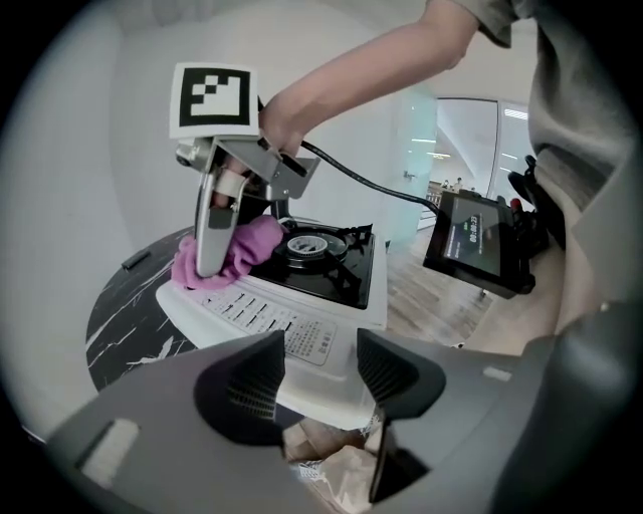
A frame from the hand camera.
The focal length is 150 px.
Which is at a greater distance from the camera, the round metal burner at (x=312, y=244) or the surface at (x=398, y=230)? the surface at (x=398, y=230)
Can you tell me whether the surface at (x=426, y=270) or the surface at (x=251, y=348) is closer to the camera? the surface at (x=251, y=348)
Is the camera closer to the surface at (x=262, y=339) than to the surface at (x=322, y=231)? yes
